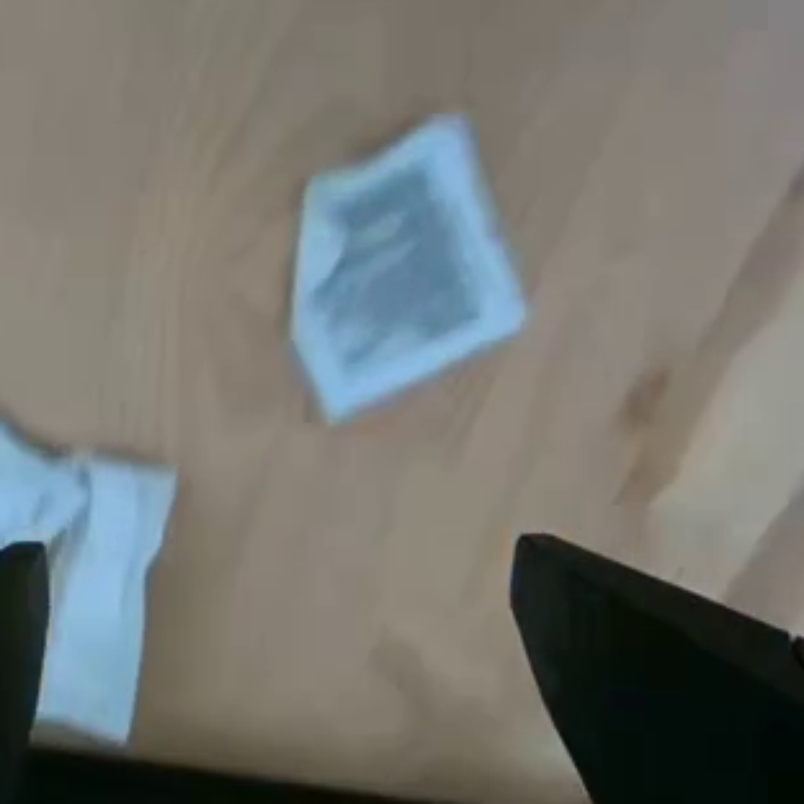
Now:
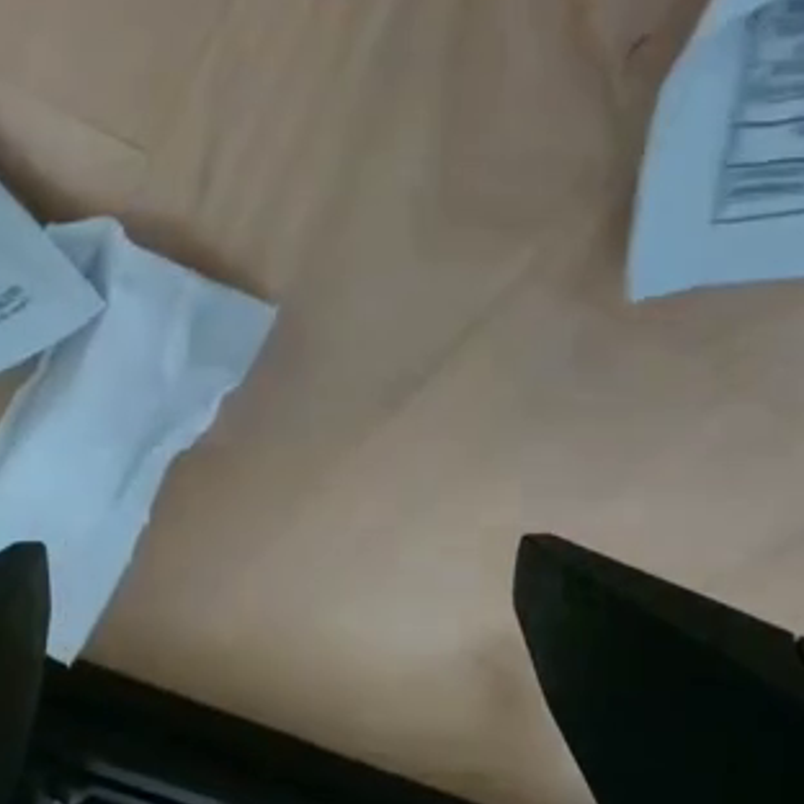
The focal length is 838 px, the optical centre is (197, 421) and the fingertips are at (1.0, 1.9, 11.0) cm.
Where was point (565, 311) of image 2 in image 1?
[306, 437]
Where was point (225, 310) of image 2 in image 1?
[151, 482]
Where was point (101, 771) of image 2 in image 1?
out of view
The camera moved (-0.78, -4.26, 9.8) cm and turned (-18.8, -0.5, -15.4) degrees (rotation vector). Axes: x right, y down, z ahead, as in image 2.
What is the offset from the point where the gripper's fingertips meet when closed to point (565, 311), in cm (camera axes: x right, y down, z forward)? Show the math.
In image 1: (306, 437)
Lens distortion: small
With the camera's turn undone = (306, 437) rotated by (18.8, 0.5, 15.4) degrees = (348, 188)
Disparity in x = 348 - 565 = -217 px
Pixels from centre = 348 - 197 = 151 px
Depth = (focal length · move right - pixels from centre · move ahead) / disparity = (838 · (-0.78) - 151 · 9.8) / (-217) = (-653.64 - 1479.8) / (-217) = -2133.44 / (-217) = 9.8 cm
Right of the camera = (x - centre x) · depth / focal length = (565 - 197) · 9.8 / 838 = 4.3 cm
Down from the camera = (y - centre y) · depth / focal length = (311 - 421) · 9.8 / 838 = -1.3 cm
Offset = (right, down, depth) - fingertips = (4.3, -1.3, 9.8) - (1.0, 1.9, 11.0) = (3.3, -3.2, -1.2) cm
If I closed now, would that point be between the fingertips? no
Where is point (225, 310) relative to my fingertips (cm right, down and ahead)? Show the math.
In image 1: (151, 482)
Lens distortion: small
With the camera's turn undone = (151, 482) rotated by (18.8, 0.5, 15.4) degrees = (180, 191)
Disparity in y = 191 - 310 = -119 px
Pixels from centre = 191 - 421 = -230 px
Depth = (focal length · move down - pixels from centre · move ahead) / disparity = (838 · (-4.26) - (-230) · 9.8) / (-119) = (-3569.88 - (-2254)) / (-119) = -1315.88 / (-119) = 11.1 cm
Right of the camera = (x - centre x) · depth / focal length = (225 - 197) · 11.1 / 838 = 0.4 cm
Down from the camera = (y - centre y) · depth / focal length = (310 - 421) · 11.1 / 838 = -1.5 cm
Offset = (right, down, depth) - fingertips = (0.4, -1.5, 11.1) - (1.0, 1.9, 11.0) = (-0.6, -3.4, 0.1) cm
If I closed now, would that point be between the fingertips? no
